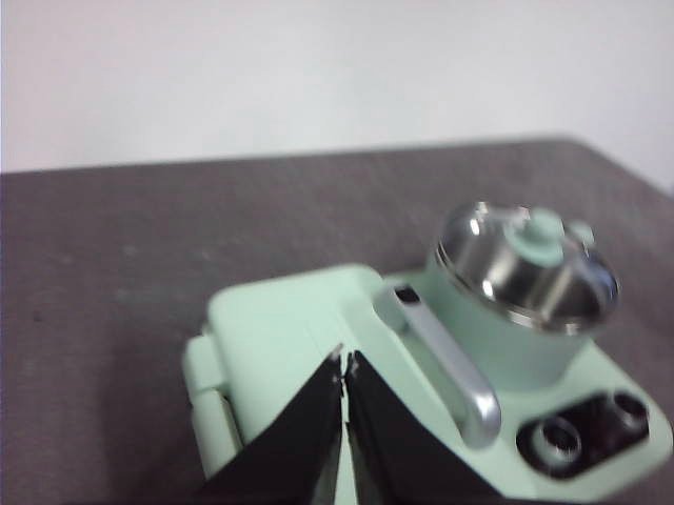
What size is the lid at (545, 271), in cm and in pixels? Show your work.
Real size ≈ 15.2 cm
Endpoints: (442, 231), (616, 298)
Size in pixels = √((616 − 442)² + (298 − 231)²) = 186 px
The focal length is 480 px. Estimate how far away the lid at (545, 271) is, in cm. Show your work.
Depth = focal length × real size / size in pixels = 480 × 15.2 / 186 = 39.2 cm
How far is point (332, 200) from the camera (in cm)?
70.8
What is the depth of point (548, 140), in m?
1.04
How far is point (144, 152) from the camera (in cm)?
69.1
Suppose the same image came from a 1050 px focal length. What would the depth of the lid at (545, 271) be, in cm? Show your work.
Depth = focal length × real size / size in pixels = 1050 × 15.2 / 186 = 85.8 cm
